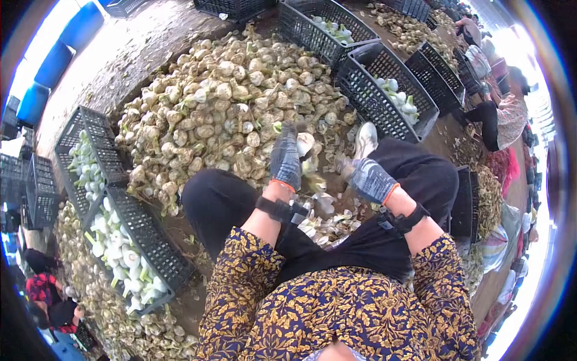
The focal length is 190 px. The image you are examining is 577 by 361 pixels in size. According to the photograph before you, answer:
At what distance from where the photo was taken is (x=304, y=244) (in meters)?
0.430

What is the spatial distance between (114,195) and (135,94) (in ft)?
1.707

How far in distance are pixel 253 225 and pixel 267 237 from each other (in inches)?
1.24

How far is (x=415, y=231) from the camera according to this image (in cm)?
24.3

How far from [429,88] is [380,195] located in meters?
1.122

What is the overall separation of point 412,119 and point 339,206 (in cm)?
55.8

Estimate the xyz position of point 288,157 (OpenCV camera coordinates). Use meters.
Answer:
(0.018, -0.039, 0.318)

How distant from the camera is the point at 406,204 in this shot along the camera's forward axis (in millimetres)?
248

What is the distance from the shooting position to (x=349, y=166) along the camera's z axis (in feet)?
0.984

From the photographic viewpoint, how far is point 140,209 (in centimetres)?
58.6

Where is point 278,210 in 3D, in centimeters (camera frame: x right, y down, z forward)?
(-0.1, 5.3, 31.8)

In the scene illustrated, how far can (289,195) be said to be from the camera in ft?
1.101

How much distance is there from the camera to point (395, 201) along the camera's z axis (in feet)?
0.841

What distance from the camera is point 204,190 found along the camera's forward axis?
0.327 meters

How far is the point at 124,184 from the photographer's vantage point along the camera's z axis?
1.817 ft

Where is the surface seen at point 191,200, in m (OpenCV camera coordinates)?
(-0.168, 0.039, 0.326)
